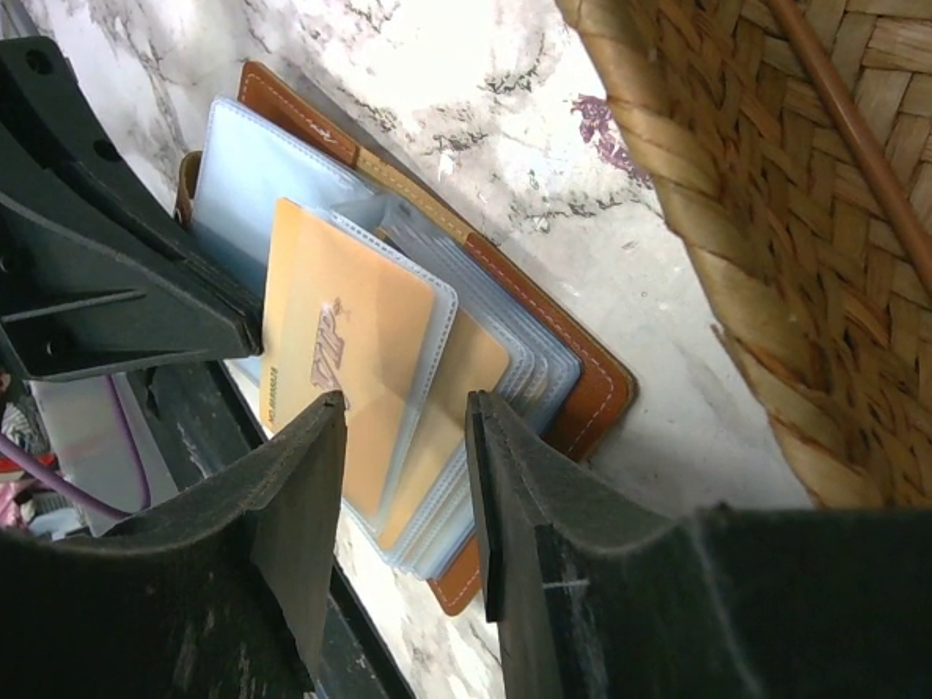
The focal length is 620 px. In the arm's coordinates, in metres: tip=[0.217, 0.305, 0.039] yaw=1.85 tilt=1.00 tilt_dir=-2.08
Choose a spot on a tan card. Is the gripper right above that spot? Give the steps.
Tan card: at (351, 333)
Where the gripper would land: (441, 397)
Gap right in the picture ≈ -0.024 m
Gap up in the picture ≈ 0.014 m
Picture right, in the arm's axes = (cos(yaw), sin(yaw)) = (cos(1.85), sin(1.85)) = (-0.276, 0.961)
Picture up, in the arm's axes = (-sin(yaw), cos(yaw)) = (-0.961, -0.276)
Move = gap right × picture right + gap up × picture up = -0.024 × (-0.276, 0.961) + 0.014 × (-0.961, -0.276) = (-0.007, -0.027) m
New position = tip + move = (0.217, 0.305) + (-0.007, -0.027) = (0.210, 0.278) m
Length of the move = √((-0.007)² + (-0.027)²) = 0.028 m
Lined up (within 0.02 m)? 0.028 ≥ 0.02, so no
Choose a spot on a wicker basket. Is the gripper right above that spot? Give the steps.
Wicker basket: at (800, 354)
Where the gripper would land: (441, 397)
Gap right in the picture ≈ 0.093 m
Gap up in the picture ≈ 0.038 m
Picture right, in the arm's axes = (cos(yaw), sin(yaw)) = (cos(1.85), sin(1.85)) = (-0.276, 0.961)
Picture up, in the arm's axes = (-sin(yaw), cos(yaw)) = (-0.961, -0.276)
Move = gap right × picture right + gap up × picture up = 0.093 × (-0.276, 0.961) + 0.038 × (-0.961, -0.276) = (-0.062, 0.079) m
New position = tip + move = (0.217, 0.305) + (-0.062, 0.079) = (0.155, 0.384) m
Length of the move = √((-0.062)² + 0.079²) = 0.100 m
Lined up (within 0.02 m)? 0.100 ≥ 0.02, so no
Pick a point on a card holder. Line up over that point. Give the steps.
Card holder: at (602, 396)
Where the gripper would land: (441, 397)
Gap right in the picture ≈ 0.038 m
Gap up in the picture ≈ 0.007 m
Picture right, in the arm's axes = (cos(yaw), sin(yaw)) = (cos(1.85), sin(1.85)) = (-0.276, 0.961)
Picture up, in the arm's axes = (-sin(yaw), cos(yaw)) = (-0.961, -0.276)
Move = gap right × picture right + gap up × picture up = 0.038 × (-0.276, 0.961) + 0.007 × (-0.961, -0.276) = (-0.017, 0.035) m
New position = tip + move = (0.217, 0.305) + (-0.017, 0.035) = (0.200, 0.340) m
Length of the move = √((-0.017)² + 0.035²) = 0.039 m
Lined up to begin with (within 0.02 m)? 0.039 ≥ 0.02, so no
